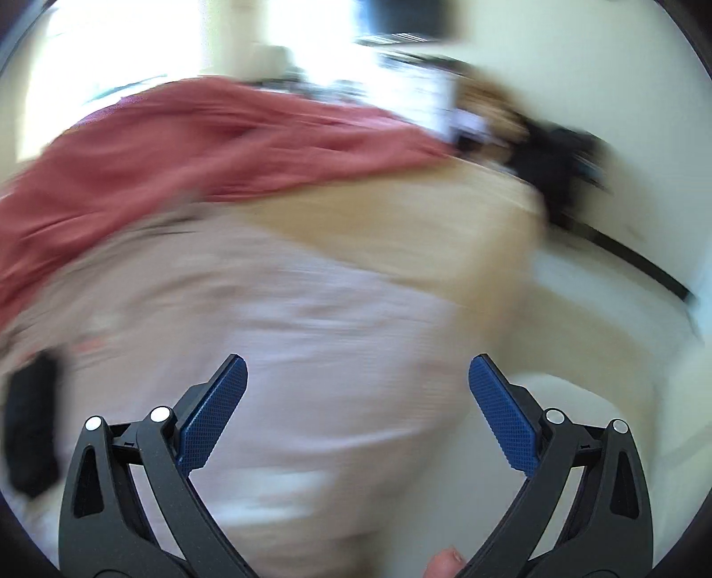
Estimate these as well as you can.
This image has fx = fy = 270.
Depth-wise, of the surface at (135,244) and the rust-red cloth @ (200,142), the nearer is the surface at (135,244).
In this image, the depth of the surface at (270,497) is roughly 0.158m.
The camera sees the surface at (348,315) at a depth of 0.298m.
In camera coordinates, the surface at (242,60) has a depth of 1.819m.
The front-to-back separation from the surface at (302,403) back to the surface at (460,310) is 0.075m.
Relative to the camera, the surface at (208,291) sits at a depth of 0.338m.
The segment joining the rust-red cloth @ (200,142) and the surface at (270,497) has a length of 0.842m.
